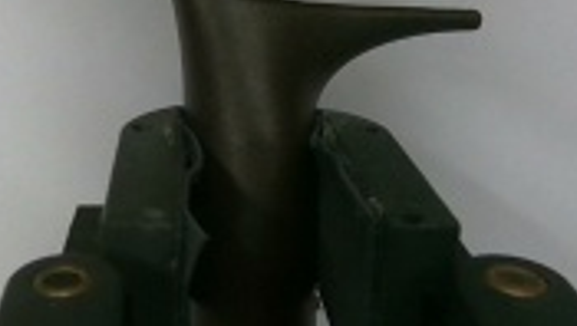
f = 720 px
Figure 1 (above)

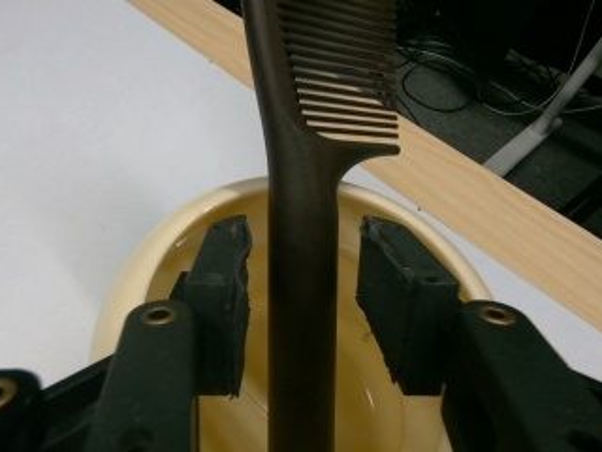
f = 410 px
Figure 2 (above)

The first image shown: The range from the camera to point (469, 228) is 0.150 meters.
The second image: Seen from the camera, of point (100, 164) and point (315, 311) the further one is point (100, 164).
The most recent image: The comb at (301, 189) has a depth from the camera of 0.096 meters.
